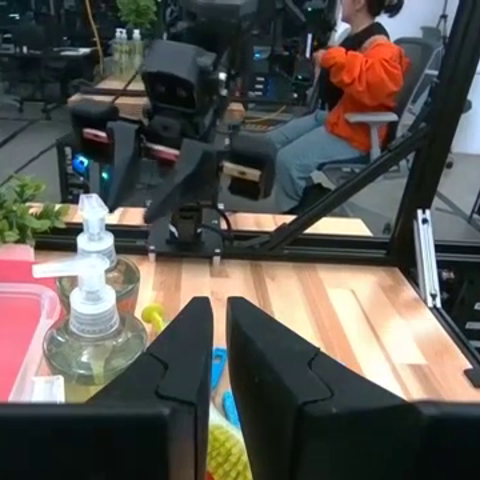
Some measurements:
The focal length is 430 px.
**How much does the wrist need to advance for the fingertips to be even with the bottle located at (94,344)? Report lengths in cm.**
10.2

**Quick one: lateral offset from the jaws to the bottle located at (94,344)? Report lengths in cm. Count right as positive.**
-5.8

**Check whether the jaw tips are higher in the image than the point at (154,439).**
yes

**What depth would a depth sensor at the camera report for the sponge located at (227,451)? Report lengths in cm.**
34.3

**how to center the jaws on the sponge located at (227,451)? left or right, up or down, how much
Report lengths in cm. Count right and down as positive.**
[+2.6, +21.7]

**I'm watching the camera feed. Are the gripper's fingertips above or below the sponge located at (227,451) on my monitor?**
above

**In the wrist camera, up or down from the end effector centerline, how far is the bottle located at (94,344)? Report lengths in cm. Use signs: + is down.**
+7.4

